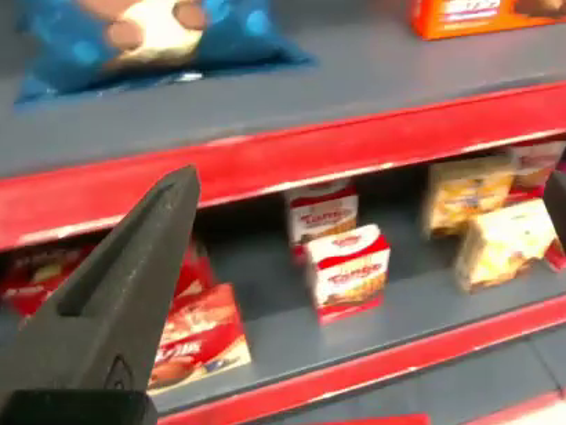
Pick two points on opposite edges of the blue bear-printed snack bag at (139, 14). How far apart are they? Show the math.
Real span: about 15.7 cm
Edge pixels: (25, 24), (268, 3)
Span in the image = sqrt((268 - 25)^2 + (24 - 3)^2) = 244 px
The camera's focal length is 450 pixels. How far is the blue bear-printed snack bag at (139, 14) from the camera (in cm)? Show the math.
Distance = focal length * real span / span in the image = 450 * 15.7 / 244 = 29.0 cm
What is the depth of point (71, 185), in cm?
28.0
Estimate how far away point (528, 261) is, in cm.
69.1
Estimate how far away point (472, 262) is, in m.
0.648
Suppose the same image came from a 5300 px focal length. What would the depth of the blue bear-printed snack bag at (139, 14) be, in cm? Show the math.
Distance = focal length * real span / span in the image = 5300 * 15.7 / 244 = 341.0 cm
